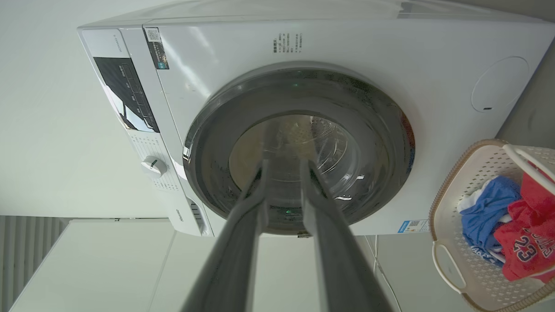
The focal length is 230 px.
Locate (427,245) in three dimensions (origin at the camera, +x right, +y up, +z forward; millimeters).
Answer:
(543, -324, 798)

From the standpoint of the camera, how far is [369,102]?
381 mm

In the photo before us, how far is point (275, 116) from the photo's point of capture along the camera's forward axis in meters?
0.431

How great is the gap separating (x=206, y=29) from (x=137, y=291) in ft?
4.503

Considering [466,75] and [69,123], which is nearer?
[466,75]

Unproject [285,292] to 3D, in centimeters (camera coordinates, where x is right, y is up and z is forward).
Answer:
(4.4, -74.0, 122.9)

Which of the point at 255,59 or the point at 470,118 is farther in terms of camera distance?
the point at 470,118

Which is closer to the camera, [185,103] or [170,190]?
[185,103]

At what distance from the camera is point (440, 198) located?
20.30 inches

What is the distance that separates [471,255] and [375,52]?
1.649 feet

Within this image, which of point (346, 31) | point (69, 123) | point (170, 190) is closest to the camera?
point (346, 31)

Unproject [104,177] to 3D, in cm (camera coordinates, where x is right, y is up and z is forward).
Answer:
(-103.2, -12.9, 135.3)

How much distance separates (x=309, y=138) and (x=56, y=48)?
1.130 meters

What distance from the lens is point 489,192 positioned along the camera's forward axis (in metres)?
0.446

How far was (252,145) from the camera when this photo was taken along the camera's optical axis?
0.499 m

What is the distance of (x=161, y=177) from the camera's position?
0.570m

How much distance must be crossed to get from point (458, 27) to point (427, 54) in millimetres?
57

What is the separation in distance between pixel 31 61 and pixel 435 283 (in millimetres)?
1818

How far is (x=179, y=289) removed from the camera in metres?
1.162

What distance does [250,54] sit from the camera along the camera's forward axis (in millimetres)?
375

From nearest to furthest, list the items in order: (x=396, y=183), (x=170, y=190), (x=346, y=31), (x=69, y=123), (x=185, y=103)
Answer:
(x=346, y=31) < (x=185, y=103) < (x=396, y=183) < (x=170, y=190) < (x=69, y=123)

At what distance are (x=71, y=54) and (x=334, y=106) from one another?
1.144 meters

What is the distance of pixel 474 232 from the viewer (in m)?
0.469
